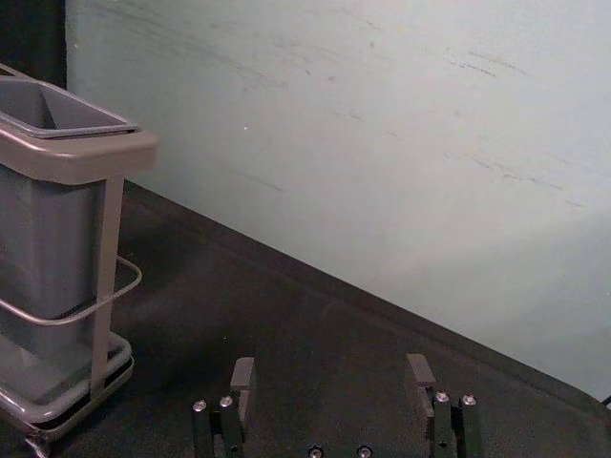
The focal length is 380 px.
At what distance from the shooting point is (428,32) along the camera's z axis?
0.59 meters

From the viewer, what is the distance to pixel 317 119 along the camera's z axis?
0.69 meters

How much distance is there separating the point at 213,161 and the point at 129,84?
9.37 inches

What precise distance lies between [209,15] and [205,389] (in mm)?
659

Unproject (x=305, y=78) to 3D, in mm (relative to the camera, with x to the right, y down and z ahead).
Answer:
(0, -271, 672)

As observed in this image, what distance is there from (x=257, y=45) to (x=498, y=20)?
39.4 cm

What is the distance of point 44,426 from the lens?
203 millimetres

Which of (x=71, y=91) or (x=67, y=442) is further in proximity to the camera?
(x=71, y=91)

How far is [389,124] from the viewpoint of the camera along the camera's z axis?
66.1 centimetres

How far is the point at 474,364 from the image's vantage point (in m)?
0.39

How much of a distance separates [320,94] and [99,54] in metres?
0.48

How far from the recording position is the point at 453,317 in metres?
0.78

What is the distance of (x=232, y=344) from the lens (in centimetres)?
30.6

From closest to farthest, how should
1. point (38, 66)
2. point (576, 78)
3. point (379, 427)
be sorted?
point (379, 427) < point (576, 78) < point (38, 66)

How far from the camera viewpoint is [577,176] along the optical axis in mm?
610

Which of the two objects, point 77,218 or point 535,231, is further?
point 535,231

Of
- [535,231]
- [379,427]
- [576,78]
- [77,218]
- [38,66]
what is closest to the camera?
[77,218]

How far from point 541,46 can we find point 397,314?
18.37 inches

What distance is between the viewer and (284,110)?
707 mm

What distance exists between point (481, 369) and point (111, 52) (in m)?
0.86

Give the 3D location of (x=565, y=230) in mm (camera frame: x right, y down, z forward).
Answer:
(452, 1, 646)

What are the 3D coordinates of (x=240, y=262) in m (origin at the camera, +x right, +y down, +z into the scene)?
(-0.071, 0.036, 0.409)

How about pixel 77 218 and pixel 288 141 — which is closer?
pixel 77 218
